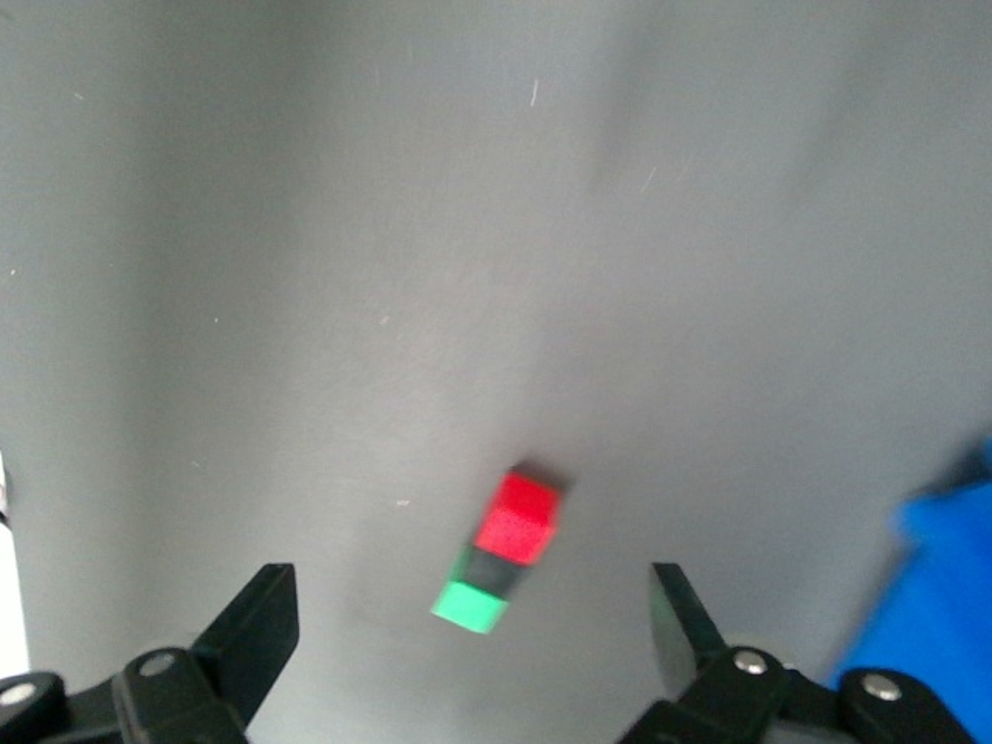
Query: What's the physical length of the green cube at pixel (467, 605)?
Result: 4.2 cm
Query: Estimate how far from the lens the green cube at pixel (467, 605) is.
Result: 40.2 cm
